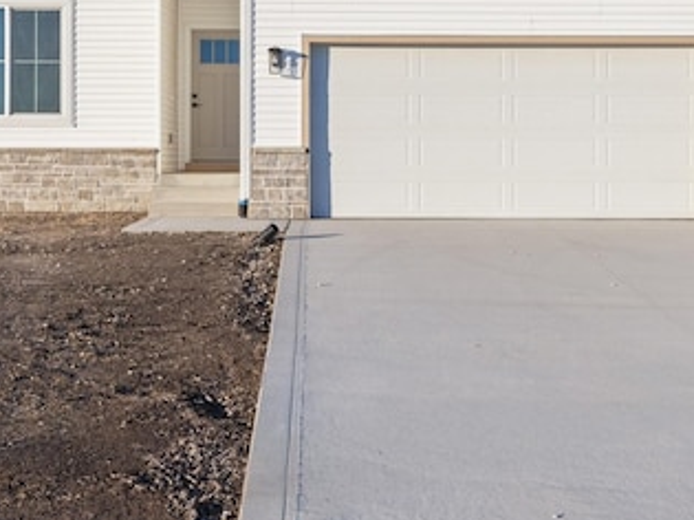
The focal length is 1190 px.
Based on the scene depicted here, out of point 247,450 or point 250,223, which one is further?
point 250,223

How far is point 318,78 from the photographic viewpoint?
1440cm

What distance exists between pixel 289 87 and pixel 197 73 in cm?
478

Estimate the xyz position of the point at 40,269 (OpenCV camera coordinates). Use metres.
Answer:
(-2.83, 0.09, 10.89)

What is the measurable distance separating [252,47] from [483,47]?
282 centimetres

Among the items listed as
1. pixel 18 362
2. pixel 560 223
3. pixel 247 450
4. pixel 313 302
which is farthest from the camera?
pixel 560 223

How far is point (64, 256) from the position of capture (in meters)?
11.8

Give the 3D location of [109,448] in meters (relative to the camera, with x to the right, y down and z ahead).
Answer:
(-1.11, 0.88, 5.57)

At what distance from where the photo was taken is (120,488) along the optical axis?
5.04 meters

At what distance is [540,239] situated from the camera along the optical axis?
12.5 metres

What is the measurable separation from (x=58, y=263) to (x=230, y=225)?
9.59 ft

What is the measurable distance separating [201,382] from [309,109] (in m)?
7.99

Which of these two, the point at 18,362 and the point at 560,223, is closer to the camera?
the point at 18,362

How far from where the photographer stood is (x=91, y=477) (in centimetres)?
517

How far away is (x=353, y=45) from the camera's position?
14.3 meters

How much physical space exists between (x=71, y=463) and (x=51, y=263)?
624 cm

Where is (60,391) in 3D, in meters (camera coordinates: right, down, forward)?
(-1.58, 0.72, 6.57)

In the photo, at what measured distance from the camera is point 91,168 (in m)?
16.6

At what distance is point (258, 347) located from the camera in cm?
773

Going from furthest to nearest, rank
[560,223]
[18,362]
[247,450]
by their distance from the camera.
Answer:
[560,223], [18,362], [247,450]

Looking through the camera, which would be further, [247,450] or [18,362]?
[18,362]

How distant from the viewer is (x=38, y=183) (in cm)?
1660

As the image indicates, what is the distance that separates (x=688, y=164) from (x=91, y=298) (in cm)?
832
